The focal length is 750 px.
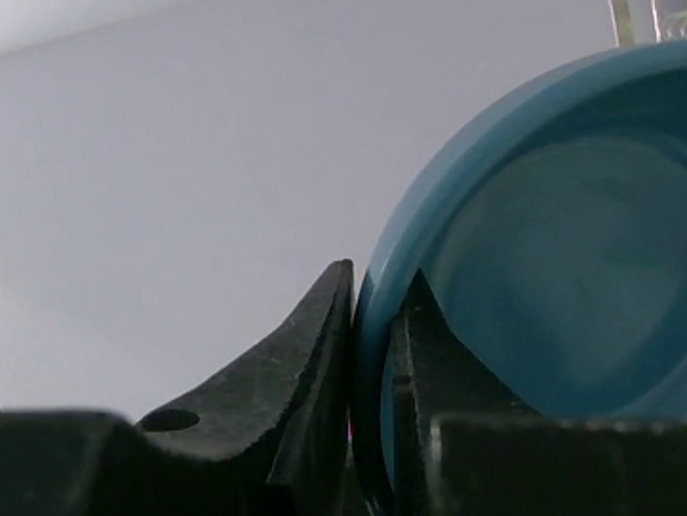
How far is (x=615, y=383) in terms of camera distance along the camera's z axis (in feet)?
0.578

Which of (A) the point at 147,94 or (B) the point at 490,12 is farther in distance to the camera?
(A) the point at 147,94

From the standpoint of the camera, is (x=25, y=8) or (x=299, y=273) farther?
(x=299, y=273)

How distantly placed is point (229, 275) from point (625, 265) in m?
0.732

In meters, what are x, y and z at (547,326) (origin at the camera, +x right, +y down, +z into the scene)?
(0.046, 0.016, 0.169)

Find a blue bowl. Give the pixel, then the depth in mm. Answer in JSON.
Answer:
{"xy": [674, 269], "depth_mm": 167}

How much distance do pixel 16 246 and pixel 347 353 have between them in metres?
0.908

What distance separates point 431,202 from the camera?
0.119 metres

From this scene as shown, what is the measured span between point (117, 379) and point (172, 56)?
38.1 centimetres

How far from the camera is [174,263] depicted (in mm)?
883

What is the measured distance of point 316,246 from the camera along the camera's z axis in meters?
0.850

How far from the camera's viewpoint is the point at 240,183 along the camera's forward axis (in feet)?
2.824

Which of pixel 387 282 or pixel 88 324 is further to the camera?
pixel 88 324

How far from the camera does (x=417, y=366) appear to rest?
0.304 ft

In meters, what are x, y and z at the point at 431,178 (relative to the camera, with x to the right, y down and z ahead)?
(0.015, -0.013, 0.123)

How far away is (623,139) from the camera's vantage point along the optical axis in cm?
15.4

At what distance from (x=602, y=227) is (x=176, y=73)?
77.2cm

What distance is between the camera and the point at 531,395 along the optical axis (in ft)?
0.572
